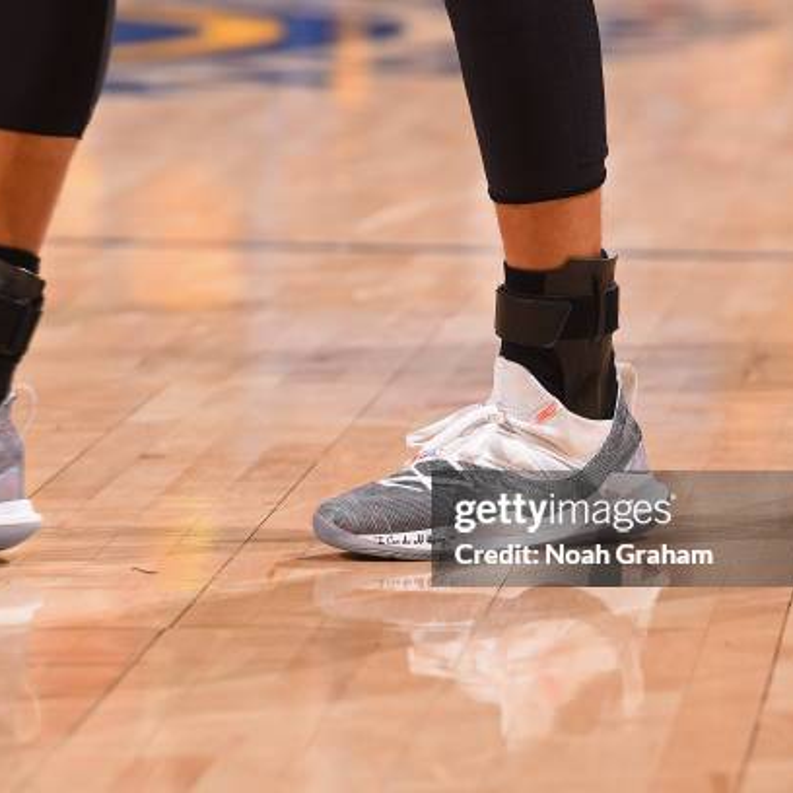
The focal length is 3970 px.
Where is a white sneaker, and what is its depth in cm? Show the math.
Position in the image: (504, 459)
Opposite edges: (313, 525), (636, 424)
Span in the image = sqrt((636 - 313)**2 + (525 - 424)**2) = 338 px
Real span ~ 29.0 cm
Depth = focal length * real span / span in the image = 3970 * 29.0 / 338 = 340.6 cm
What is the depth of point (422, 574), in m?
3.310
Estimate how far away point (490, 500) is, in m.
3.387
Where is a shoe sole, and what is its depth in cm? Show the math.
Position in the image: (422, 551)
Opposite edges: (325, 543), (667, 496)
Span in the image = sqrt((667 - 325)**2 + (543 - 496)**2) = 345 px
Real span ~ 29.2 cm
Depth = focal length * real span / span in the image = 3970 * 29.2 / 345 = 336.0 cm
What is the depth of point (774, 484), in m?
3.610
